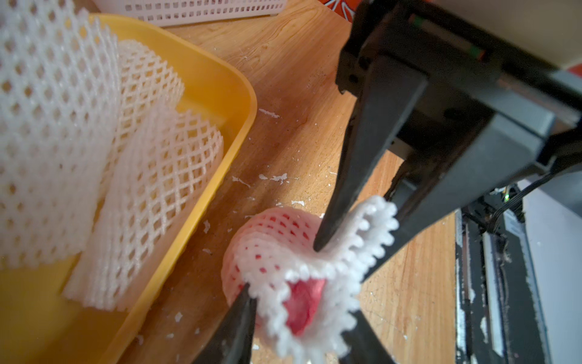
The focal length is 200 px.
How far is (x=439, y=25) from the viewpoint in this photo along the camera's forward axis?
0.243ft

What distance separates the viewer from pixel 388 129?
7.8cm

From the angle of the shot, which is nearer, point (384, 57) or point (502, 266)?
point (384, 57)

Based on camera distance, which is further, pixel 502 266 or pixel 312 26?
pixel 312 26

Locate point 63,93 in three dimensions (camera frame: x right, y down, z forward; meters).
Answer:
(-0.123, -0.041, 0.108)

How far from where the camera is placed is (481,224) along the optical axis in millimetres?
299

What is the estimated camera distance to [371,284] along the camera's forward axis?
20.8cm

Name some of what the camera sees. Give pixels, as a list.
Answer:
- apple (302, 299)

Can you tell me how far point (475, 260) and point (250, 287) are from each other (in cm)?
32.6

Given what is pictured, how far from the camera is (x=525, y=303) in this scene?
260mm

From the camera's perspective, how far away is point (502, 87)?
70mm

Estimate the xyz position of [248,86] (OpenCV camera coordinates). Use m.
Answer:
(-0.042, -0.076, 0.187)

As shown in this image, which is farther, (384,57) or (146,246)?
(146,246)

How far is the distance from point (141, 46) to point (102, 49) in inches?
2.65

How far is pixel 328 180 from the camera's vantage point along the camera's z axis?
0.824 feet

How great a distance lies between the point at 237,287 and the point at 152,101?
0.170m

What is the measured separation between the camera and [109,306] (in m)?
0.109

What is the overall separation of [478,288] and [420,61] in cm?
30.5
